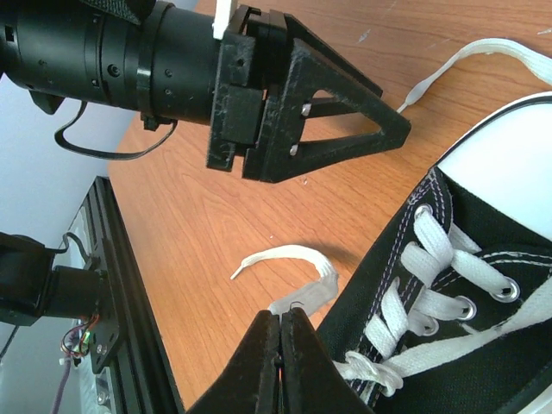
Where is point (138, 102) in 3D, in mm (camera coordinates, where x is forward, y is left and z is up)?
(171, 70, 53)

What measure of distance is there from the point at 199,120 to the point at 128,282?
12.16 inches

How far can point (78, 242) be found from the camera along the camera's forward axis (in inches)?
20.02

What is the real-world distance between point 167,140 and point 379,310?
40.4 cm

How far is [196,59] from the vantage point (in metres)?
0.162

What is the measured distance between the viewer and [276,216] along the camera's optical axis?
266 millimetres

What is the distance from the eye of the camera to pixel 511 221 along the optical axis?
122mm

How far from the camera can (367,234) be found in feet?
0.673

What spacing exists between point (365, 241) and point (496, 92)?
0.351 ft

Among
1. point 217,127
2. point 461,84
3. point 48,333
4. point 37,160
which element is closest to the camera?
point 217,127

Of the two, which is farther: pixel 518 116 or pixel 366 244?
pixel 366 244

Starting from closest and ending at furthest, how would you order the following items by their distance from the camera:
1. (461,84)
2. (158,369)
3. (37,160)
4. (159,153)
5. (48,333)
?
1. (461,84)
2. (158,369)
3. (159,153)
4. (48,333)
5. (37,160)

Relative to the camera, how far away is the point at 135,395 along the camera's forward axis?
0.326 m

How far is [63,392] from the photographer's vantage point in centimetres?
44.4

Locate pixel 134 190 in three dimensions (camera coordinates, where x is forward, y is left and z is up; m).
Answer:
(0.497, 0.210, 0.024)

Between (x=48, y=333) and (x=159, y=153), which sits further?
(x=48, y=333)

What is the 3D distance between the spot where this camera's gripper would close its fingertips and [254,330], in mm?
22

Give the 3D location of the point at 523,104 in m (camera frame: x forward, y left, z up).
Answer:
(0.131, -0.097, 0.040)

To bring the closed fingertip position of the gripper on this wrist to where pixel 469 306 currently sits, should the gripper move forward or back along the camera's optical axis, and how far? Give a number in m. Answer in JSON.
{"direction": "forward", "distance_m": 0.032}

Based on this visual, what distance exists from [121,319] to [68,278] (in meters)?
0.089

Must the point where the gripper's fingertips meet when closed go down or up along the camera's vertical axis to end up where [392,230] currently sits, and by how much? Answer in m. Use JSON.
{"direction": "up", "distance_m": 0.022}

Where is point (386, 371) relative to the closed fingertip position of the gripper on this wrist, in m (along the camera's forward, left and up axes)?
(0.026, -0.039, -0.026)

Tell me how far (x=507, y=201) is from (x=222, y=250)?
0.742 feet

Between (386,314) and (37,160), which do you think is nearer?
(386,314)

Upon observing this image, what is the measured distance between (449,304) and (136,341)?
1.079 feet

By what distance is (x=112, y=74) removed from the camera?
162mm

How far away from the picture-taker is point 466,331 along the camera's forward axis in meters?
0.128
